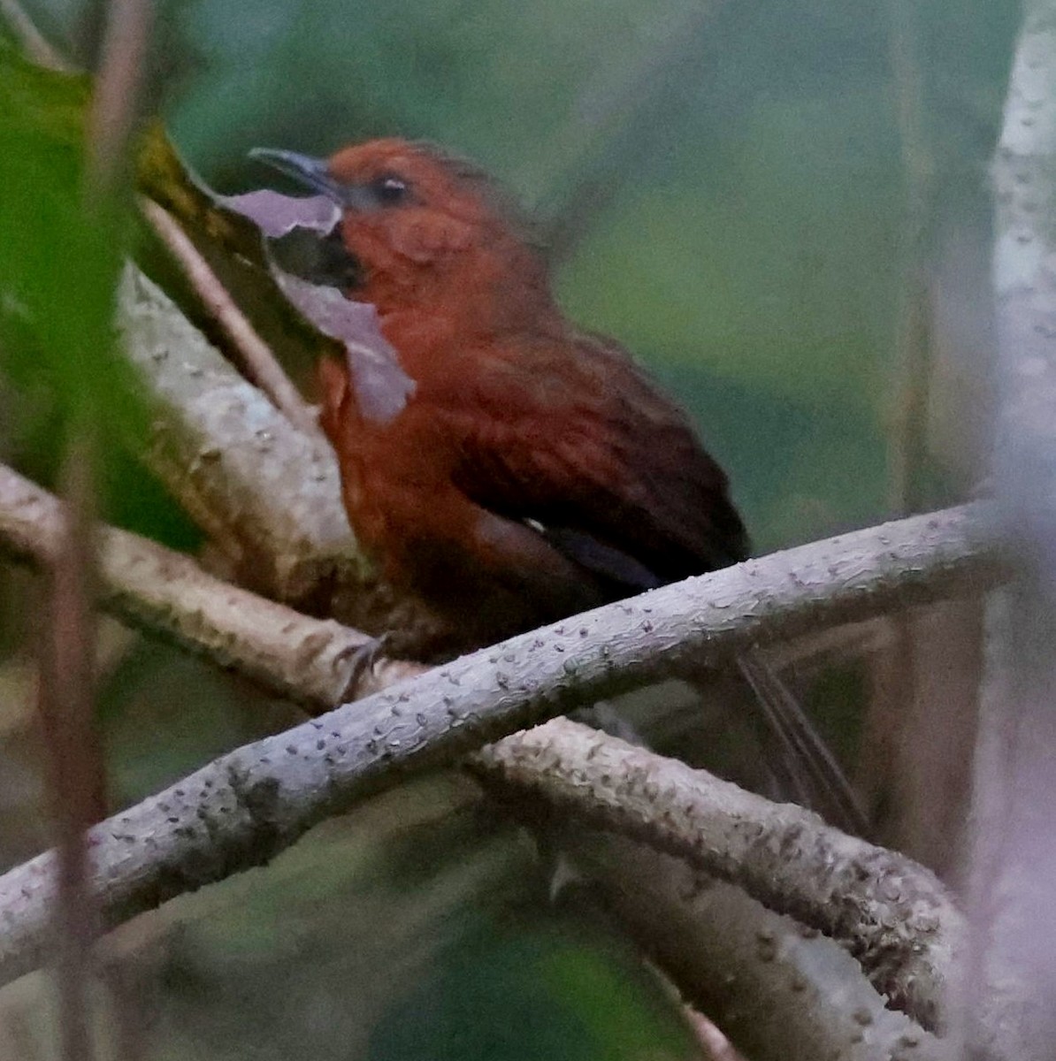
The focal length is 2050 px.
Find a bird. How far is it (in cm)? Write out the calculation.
Location: (510, 430)
Endpoints: (271, 148), (850, 828)
Apparent size = sqrt((850 - 271)**2 + (828 - 148)**2) = 893 px
Actual size ~ 12.5 cm
Depth = focal length * actual size / apparent size = 2050 * 12.5 / 893 = 28.7 cm
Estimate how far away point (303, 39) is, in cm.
28.7
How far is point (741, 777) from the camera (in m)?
0.273
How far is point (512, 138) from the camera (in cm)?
28.9
